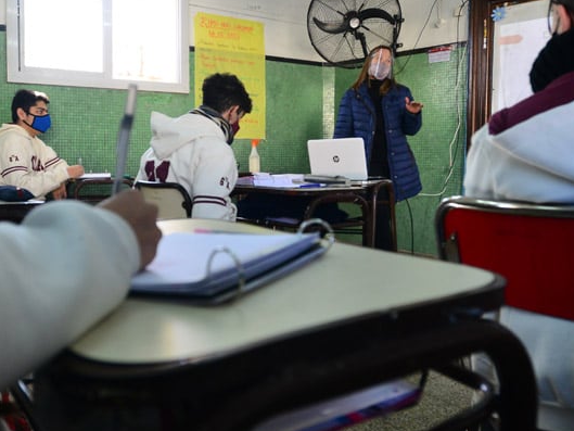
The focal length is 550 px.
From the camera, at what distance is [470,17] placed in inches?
180

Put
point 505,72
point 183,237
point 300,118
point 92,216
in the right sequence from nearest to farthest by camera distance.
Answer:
point 92,216 → point 183,237 → point 505,72 → point 300,118

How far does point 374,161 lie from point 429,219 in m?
0.92

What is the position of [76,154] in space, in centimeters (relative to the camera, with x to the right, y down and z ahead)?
(-160, -46, 403)

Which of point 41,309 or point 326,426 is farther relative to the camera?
point 326,426

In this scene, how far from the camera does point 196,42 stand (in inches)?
181

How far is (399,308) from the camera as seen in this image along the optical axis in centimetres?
48

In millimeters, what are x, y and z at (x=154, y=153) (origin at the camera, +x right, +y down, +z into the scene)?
(-729, -338, 2946)

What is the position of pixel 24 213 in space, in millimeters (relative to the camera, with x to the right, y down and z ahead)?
(-1107, -9, 2222)

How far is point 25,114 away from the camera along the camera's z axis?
358 cm

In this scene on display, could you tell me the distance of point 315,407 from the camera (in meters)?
0.53

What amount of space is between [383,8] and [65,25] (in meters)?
2.33

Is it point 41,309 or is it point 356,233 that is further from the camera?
point 356,233

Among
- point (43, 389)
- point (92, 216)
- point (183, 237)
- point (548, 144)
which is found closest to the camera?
point (92, 216)

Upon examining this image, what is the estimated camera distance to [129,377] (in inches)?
13.9

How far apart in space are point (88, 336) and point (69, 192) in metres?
3.50

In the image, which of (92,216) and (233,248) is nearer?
(92,216)

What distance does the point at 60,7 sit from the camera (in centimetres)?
394

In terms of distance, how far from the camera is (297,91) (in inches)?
211

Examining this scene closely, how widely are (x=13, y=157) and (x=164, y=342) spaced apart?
138 inches

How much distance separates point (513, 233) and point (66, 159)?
3.68m

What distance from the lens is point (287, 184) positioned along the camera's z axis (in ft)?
11.0

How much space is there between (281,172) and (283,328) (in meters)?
4.94
